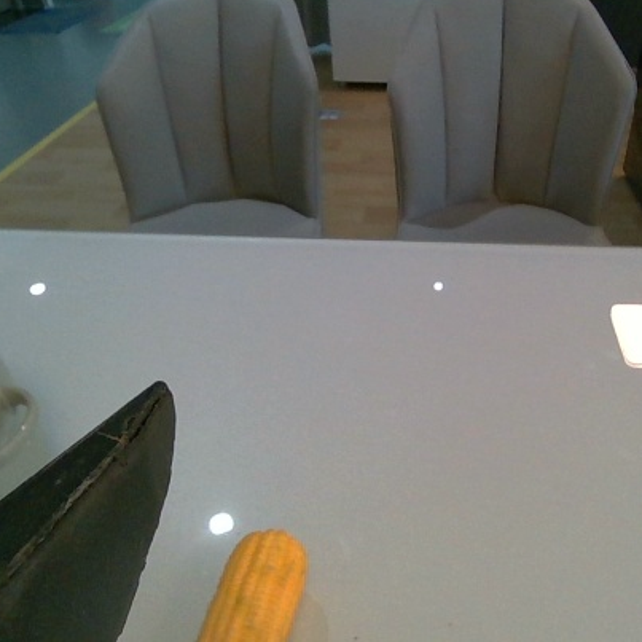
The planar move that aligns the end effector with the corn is 3.2 inches left and 11.1 inches down.
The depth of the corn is 14.6 inches.
